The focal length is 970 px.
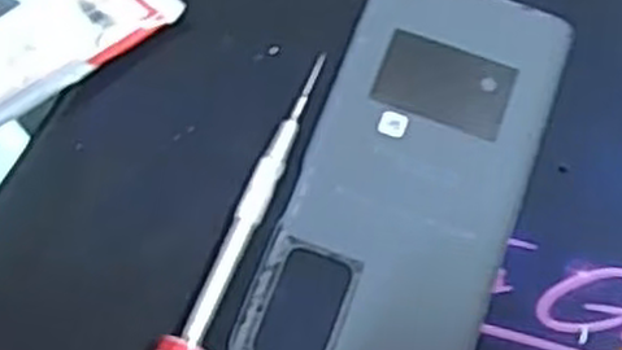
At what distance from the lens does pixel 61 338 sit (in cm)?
31.6

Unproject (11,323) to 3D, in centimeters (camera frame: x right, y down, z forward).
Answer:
(-9.7, 4.8, 31.7)

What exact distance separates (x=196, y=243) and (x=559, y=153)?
0.13 metres

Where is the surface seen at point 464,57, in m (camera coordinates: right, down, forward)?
(0.056, -0.043, 0.352)

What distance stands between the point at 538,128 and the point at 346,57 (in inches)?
2.87

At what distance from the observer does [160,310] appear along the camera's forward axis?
0.32 metres

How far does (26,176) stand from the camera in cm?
33.4

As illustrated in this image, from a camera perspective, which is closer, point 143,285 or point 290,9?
point 143,285

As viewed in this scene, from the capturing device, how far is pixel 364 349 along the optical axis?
0.31 meters

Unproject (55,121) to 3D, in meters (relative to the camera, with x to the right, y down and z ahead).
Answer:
(-0.090, -0.019, 0.342)

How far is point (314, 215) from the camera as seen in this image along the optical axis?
32.9 cm

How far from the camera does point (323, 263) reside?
12.76 inches

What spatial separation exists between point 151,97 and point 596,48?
0.16 m

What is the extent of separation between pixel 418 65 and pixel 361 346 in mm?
104

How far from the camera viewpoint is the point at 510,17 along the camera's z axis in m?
0.36

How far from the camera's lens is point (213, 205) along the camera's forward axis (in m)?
0.33

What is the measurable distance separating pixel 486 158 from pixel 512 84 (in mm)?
31

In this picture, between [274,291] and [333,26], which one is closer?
[274,291]

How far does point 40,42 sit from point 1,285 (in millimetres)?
84

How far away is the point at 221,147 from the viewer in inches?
13.31
